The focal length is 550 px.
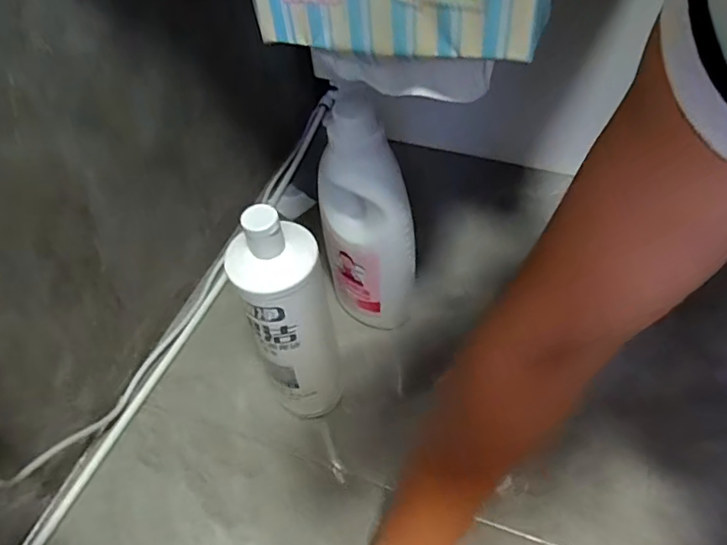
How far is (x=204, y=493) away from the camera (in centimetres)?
54.2

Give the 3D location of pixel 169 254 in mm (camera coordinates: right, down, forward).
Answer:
(-234, -22, 658)

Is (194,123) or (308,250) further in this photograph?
(194,123)

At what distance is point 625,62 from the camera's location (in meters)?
0.656

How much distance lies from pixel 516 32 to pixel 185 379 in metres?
0.498

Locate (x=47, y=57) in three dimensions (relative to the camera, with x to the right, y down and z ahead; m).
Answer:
(-0.256, -0.174, 0.442)

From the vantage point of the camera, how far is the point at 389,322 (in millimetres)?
641

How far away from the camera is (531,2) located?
0.869 feet

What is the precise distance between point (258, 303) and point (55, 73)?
0.263 m

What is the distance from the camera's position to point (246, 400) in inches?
23.69

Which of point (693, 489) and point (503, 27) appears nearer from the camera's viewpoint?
point (503, 27)

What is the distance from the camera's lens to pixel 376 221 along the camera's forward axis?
0.503m

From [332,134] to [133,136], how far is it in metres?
0.236

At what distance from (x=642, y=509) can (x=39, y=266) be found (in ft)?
1.930

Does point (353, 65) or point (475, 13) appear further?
point (353, 65)

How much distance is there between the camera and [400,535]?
407 millimetres

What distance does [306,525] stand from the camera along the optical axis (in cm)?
51.6

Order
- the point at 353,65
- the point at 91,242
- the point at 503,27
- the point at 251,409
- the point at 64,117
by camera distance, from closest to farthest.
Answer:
the point at 503,27
the point at 353,65
the point at 64,117
the point at 91,242
the point at 251,409

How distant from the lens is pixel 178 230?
66.9cm

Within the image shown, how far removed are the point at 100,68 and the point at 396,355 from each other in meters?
0.418

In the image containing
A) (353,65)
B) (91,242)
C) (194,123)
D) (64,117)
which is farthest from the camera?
(194,123)

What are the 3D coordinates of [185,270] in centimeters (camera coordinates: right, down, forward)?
(-22.5, -0.3, 69.0)

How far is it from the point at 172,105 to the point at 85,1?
0.170 meters
